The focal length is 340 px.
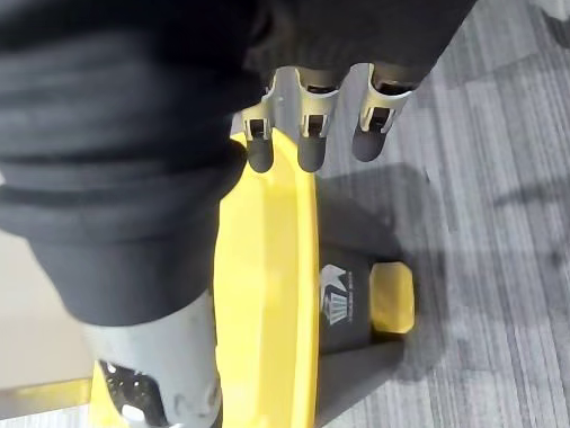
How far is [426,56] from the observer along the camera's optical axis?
0.09 m

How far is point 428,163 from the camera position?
0.65m

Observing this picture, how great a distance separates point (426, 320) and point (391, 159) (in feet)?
1.03

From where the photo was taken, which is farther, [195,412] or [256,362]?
[256,362]

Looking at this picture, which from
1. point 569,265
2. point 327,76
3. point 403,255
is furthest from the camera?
point 403,255

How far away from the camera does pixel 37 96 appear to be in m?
0.04

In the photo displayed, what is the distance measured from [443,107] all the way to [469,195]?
0.581 ft

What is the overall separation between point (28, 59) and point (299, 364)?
10.52 inches

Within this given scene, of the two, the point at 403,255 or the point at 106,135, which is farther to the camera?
the point at 403,255

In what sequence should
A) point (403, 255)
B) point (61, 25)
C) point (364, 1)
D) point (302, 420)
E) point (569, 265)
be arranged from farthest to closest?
point (403, 255) > point (569, 265) > point (302, 420) > point (364, 1) > point (61, 25)

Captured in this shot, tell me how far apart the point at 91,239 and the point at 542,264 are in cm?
63.2

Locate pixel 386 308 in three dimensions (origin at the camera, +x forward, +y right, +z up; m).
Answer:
(0.572, 0.170, -0.158)

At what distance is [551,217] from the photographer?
528 millimetres

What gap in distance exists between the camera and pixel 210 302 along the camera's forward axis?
0.06 m

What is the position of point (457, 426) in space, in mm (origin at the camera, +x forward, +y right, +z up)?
(539, 274, -338)

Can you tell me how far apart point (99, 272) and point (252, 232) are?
25.4 cm

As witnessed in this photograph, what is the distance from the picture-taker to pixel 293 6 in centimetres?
6.2

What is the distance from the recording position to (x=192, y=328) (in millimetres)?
60

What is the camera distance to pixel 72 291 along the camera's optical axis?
0.05 m

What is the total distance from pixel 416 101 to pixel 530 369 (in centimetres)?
49.7

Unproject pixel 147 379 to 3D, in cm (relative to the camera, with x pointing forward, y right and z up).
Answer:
(5.9, -2.5, -3.0)

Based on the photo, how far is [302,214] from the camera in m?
0.29

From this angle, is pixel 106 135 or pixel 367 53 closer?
pixel 106 135
